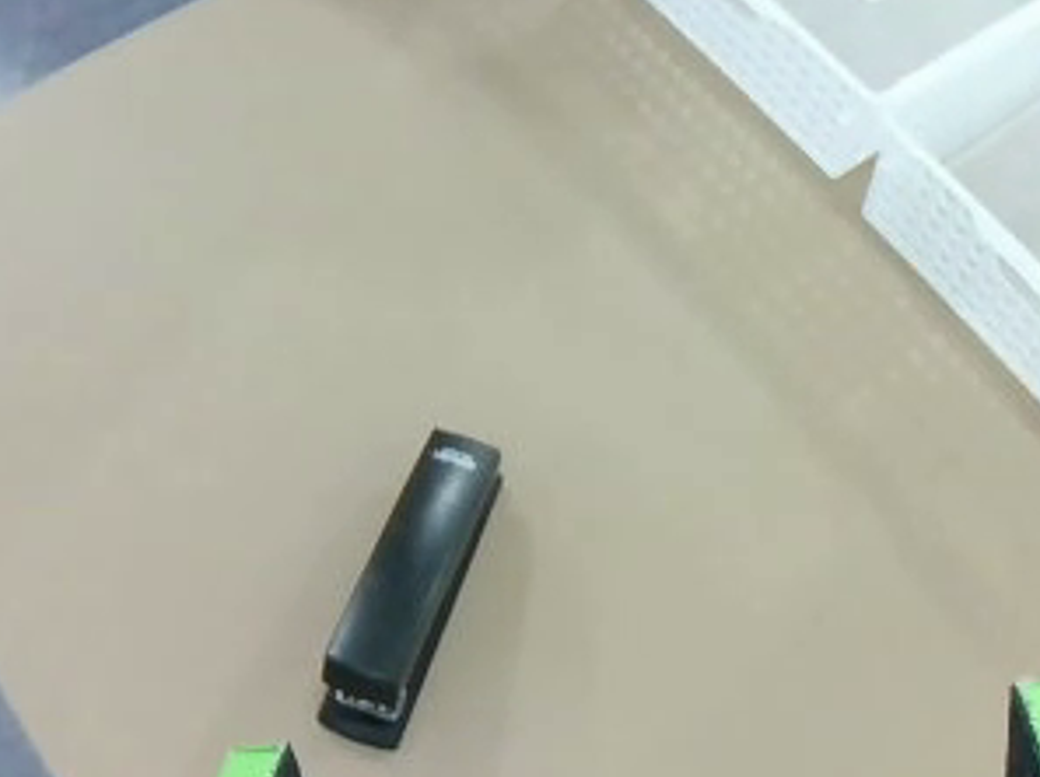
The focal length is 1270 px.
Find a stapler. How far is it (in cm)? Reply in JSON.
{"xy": [411, 579], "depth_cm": 44.5}
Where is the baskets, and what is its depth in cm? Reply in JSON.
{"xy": [999, 75], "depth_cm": 58.4}
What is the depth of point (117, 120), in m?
0.587
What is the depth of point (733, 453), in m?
0.532
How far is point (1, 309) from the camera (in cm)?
53.6
